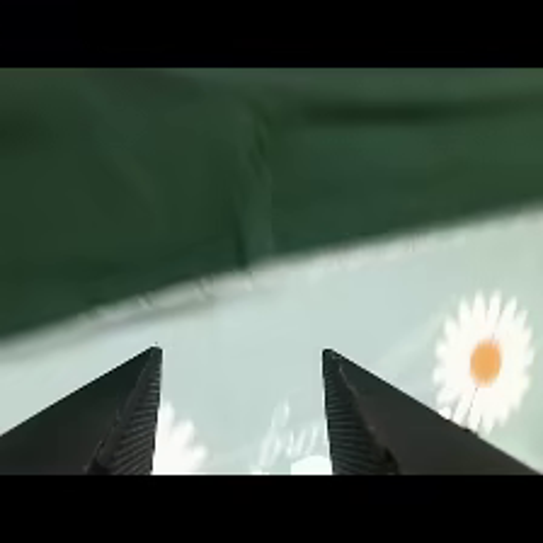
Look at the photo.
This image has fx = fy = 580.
The spot at pixel (81,306) sits 31.9 cm from the camera.
Seen from the camera, the spot at pixel (316,117) lies at a depth of 38.6 cm.
Weighing the spot at pixel (23,132) against the spot at pixel (309,379) for camera distance, the nearer is the spot at pixel (23,132).
